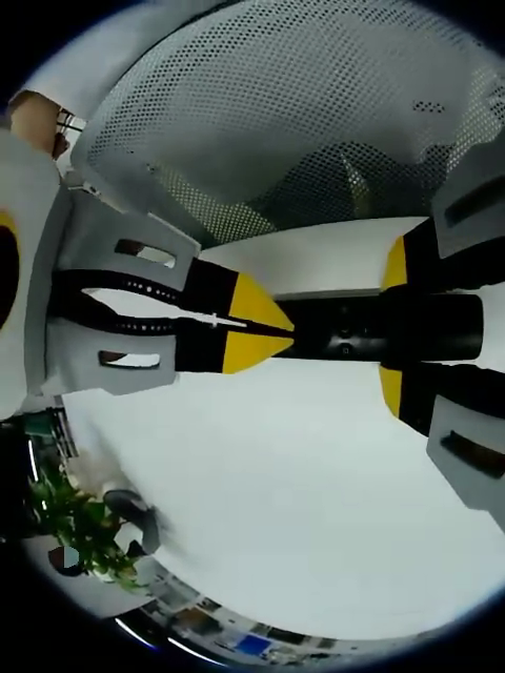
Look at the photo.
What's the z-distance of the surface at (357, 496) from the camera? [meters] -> 0.124 metres
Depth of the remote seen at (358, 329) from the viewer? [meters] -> 0.108 metres
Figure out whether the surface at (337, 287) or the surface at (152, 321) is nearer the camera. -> the surface at (152, 321)
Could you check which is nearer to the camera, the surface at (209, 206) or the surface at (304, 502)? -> the surface at (304, 502)
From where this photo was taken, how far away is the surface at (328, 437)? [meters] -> 0.138 metres
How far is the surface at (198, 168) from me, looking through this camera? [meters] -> 0.140 metres
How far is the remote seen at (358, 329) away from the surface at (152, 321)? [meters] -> 0.098 metres
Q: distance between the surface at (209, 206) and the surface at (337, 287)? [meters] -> 0.139 metres
